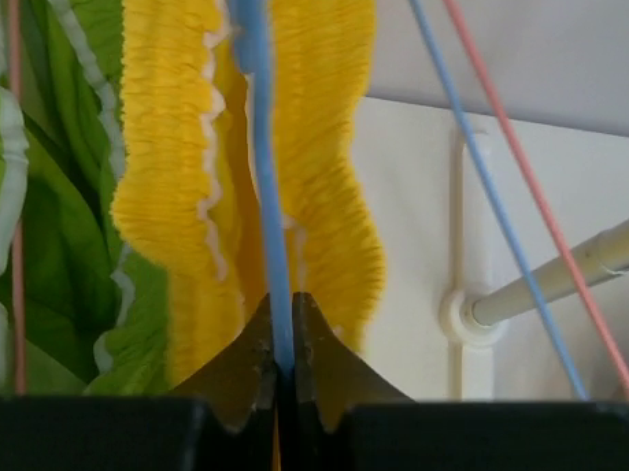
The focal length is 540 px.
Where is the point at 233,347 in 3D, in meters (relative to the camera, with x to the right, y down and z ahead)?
(-0.016, 0.022, 0.102)

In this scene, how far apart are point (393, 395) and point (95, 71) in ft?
0.920

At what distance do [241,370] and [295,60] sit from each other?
0.106m

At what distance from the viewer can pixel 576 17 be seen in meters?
0.440

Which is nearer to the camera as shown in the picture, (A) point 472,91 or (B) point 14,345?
(B) point 14,345

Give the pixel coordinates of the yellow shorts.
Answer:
(173, 114)

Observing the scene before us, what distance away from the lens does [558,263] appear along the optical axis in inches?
12.34

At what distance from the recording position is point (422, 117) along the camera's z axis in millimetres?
576

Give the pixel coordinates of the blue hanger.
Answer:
(258, 114)

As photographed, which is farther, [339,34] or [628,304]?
[628,304]

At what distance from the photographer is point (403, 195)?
54.8 centimetres

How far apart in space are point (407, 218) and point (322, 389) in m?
0.470

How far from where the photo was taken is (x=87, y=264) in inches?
11.77

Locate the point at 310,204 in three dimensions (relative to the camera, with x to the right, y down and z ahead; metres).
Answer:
(-0.001, -0.009, 0.155)

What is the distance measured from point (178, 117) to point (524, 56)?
16.89 inches

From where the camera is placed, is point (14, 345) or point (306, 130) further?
point (14, 345)

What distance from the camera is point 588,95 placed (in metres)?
0.540

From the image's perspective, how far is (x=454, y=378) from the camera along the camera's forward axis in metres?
0.497

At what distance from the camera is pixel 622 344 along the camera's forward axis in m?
0.522
